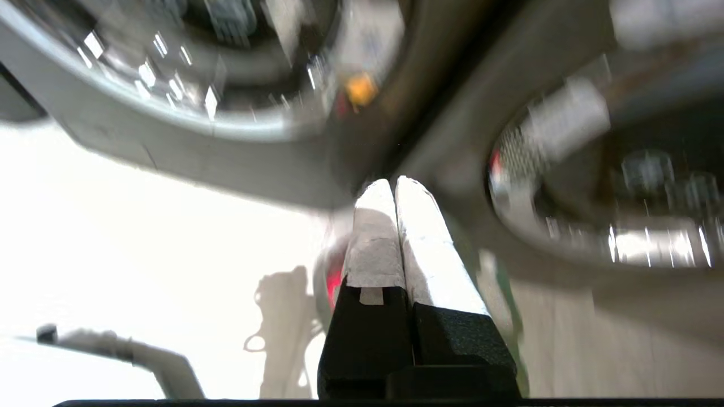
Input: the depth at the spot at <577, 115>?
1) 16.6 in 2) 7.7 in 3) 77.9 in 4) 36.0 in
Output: 1
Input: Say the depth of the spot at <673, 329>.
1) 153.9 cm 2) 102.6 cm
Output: 2
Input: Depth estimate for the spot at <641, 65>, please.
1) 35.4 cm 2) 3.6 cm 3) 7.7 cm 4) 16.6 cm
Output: 1
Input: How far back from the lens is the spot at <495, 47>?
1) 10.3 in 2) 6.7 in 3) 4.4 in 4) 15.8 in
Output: 4
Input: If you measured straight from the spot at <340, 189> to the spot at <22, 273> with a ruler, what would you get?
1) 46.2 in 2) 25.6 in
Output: 2
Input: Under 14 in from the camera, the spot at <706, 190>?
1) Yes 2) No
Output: 2
